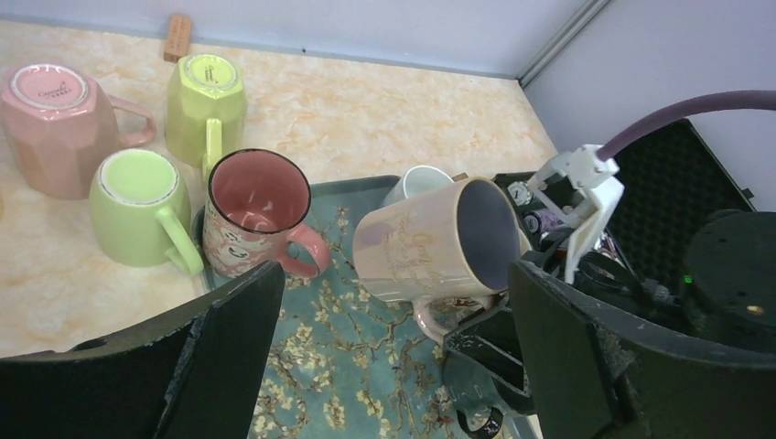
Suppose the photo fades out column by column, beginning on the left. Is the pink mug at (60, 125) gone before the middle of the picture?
yes
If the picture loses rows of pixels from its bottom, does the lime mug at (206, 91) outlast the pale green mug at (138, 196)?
yes
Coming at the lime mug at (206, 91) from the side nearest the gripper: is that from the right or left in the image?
right
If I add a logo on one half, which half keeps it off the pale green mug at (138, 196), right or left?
right
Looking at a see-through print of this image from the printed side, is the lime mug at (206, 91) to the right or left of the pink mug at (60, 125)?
right
